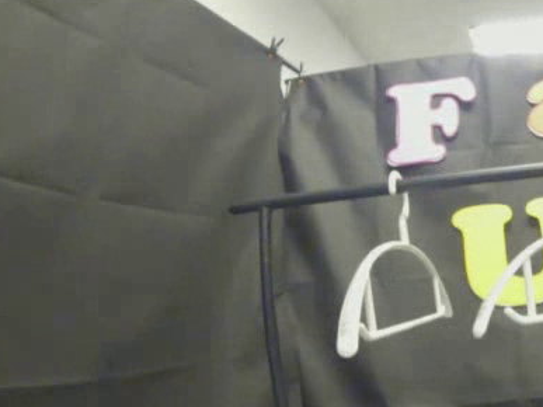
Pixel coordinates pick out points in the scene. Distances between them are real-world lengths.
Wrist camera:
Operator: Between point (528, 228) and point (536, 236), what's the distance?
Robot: About 3.5 cm
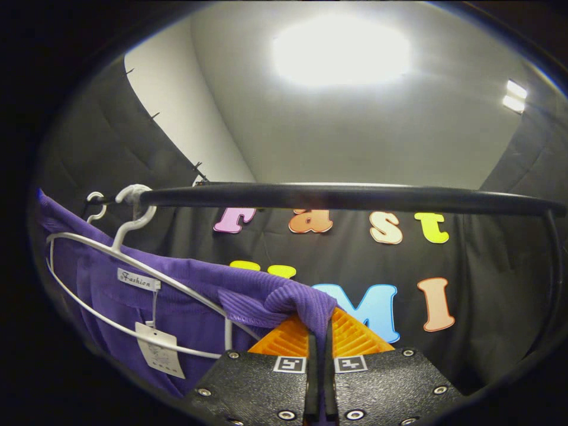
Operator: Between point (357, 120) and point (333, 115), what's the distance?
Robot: About 26.9 cm
